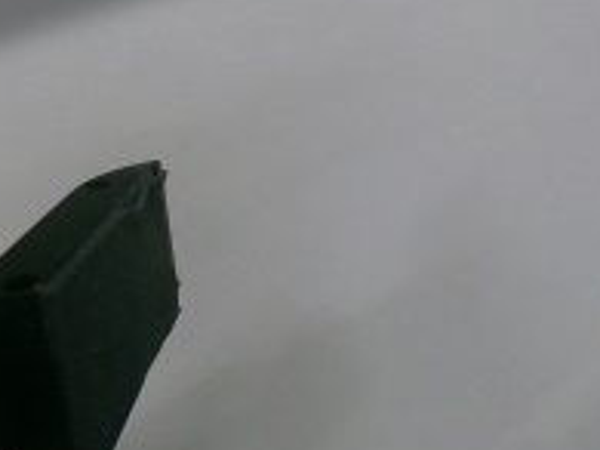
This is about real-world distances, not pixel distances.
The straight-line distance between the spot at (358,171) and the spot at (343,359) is 5.0cm.
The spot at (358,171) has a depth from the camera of 16.9cm.
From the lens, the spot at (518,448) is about 13.5cm away.
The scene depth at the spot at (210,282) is 15.0cm.
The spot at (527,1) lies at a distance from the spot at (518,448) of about 14.1cm.
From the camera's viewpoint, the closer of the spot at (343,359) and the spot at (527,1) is the spot at (343,359).
